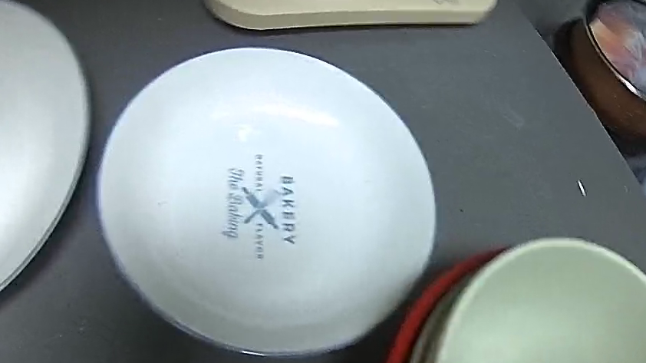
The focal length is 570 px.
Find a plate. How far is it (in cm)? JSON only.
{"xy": [268, 207], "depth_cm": 29.6}
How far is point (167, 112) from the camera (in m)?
0.274
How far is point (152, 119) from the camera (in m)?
0.268
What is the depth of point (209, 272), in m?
0.271
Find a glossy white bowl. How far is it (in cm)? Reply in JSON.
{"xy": [566, 318], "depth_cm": 26.1}
